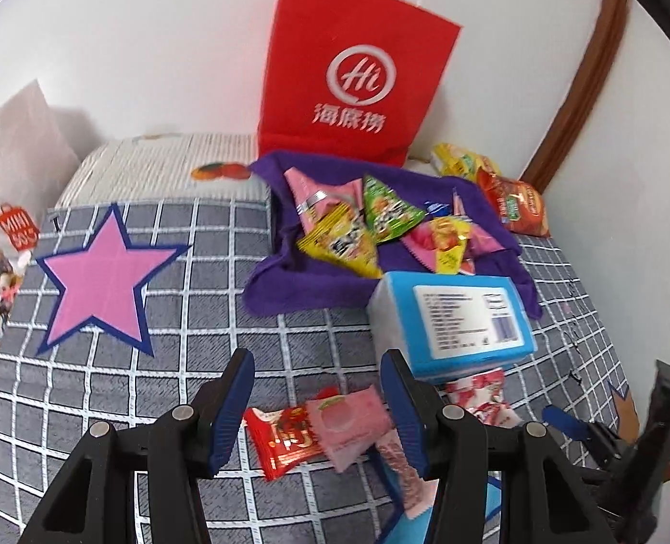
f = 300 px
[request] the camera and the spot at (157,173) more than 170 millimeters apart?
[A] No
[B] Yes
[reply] [B] Yes
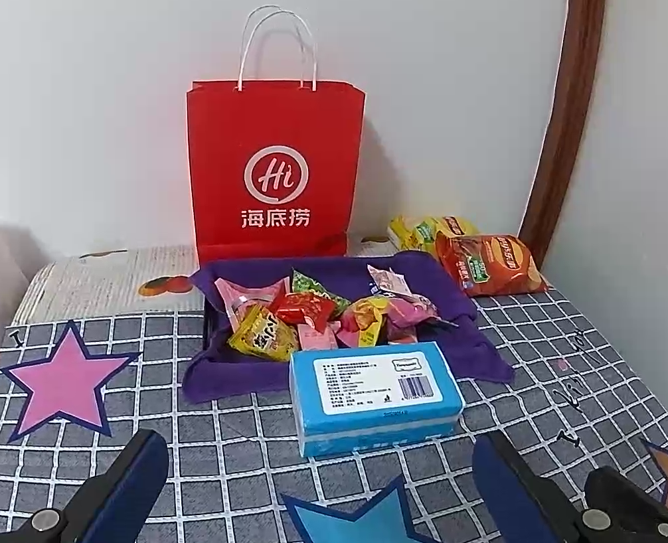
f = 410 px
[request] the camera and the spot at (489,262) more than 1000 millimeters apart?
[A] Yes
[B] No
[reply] [B] No
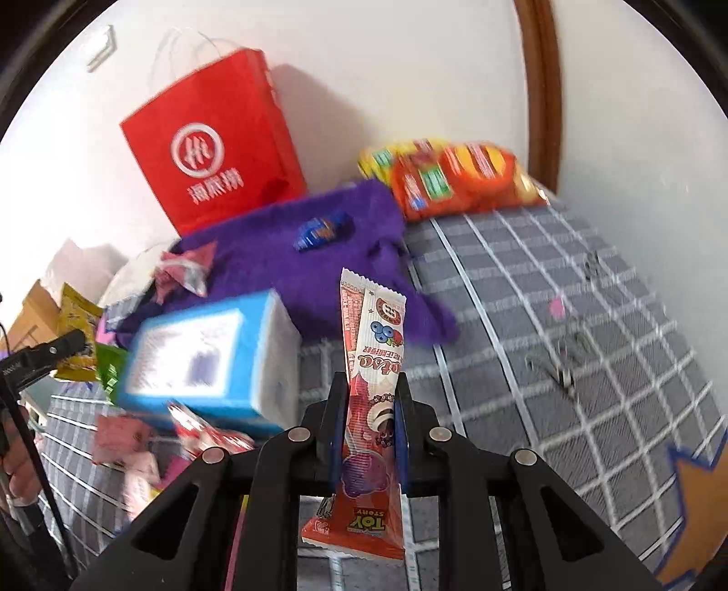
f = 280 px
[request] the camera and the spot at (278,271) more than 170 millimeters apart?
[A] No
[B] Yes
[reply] [B] Yes
